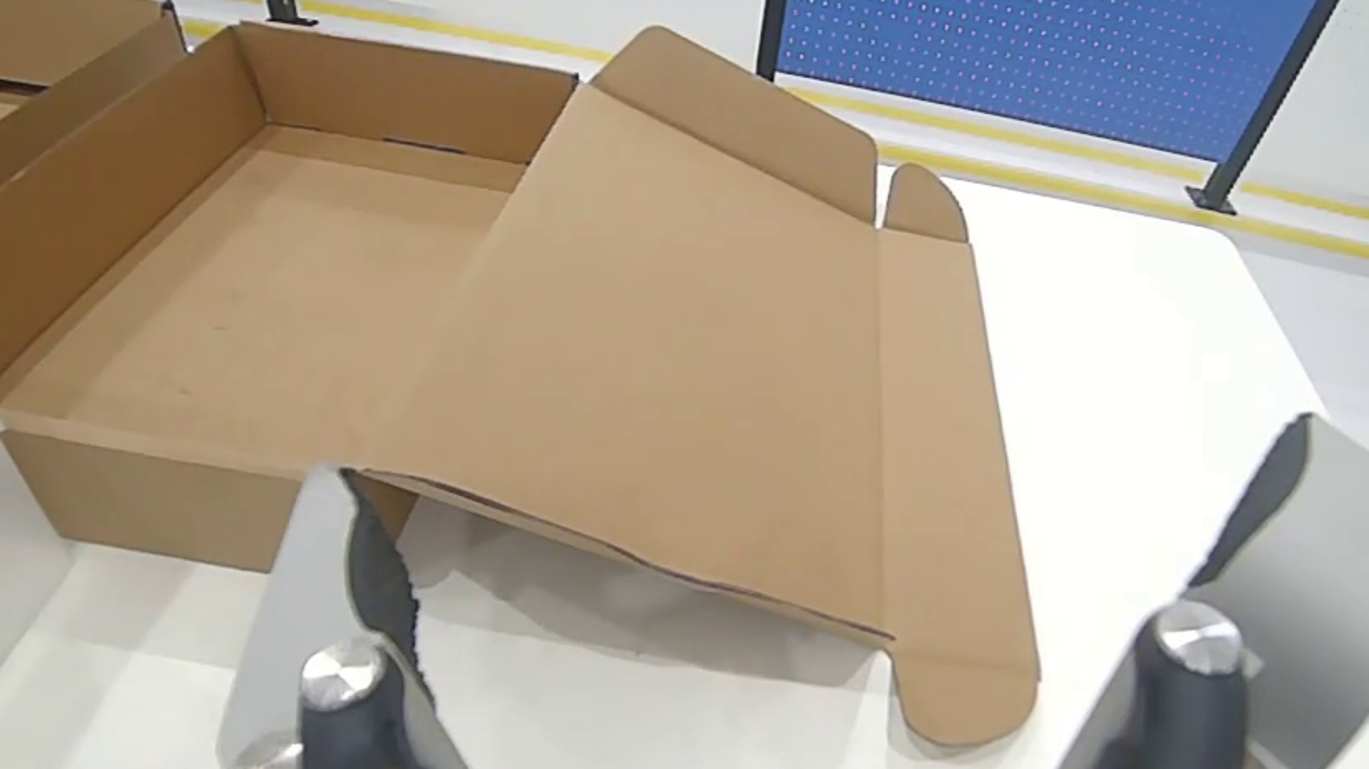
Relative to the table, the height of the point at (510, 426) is 6 cm.
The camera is 28 cm above the table.
